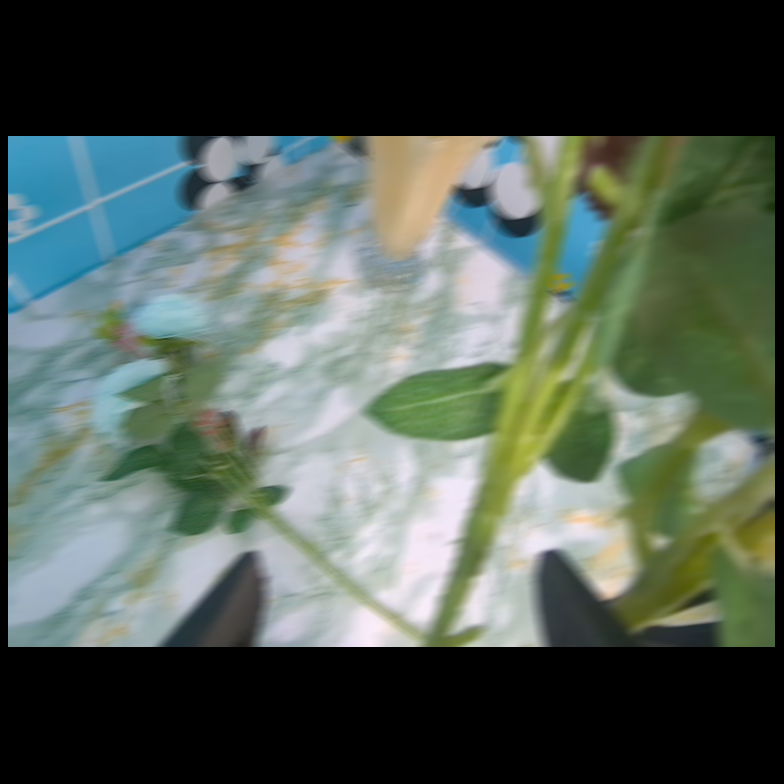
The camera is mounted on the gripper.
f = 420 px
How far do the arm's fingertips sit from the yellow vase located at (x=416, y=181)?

35.4 cm

